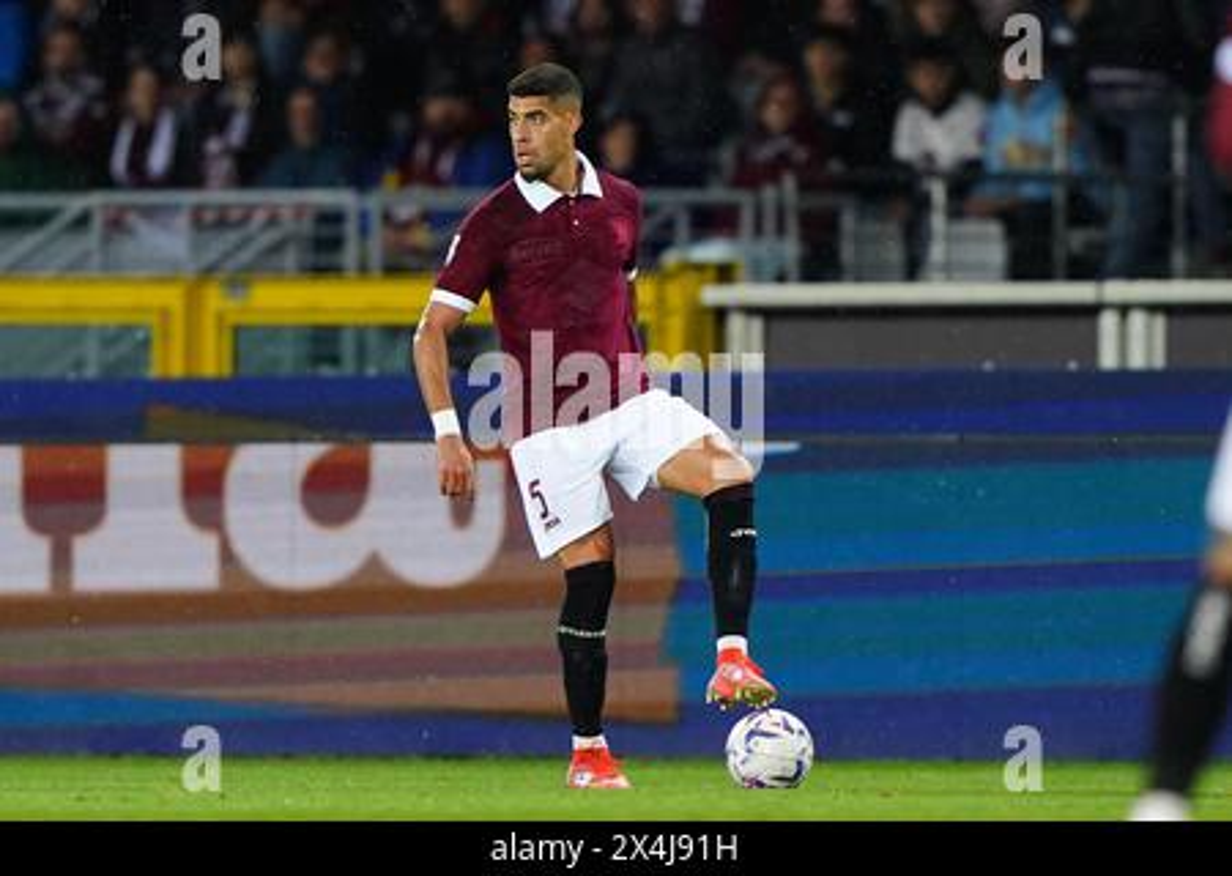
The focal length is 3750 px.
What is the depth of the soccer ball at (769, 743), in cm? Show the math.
Edge pixels: (724, 748), (814, 748)
Physical size ≈ 24.9 cm
Size in the image = 814 − 724 = 90 px
Distance = focal length × physical size ÷ size in the image = 3750 × 24.9 ÷ 90 = 1037.5 cm
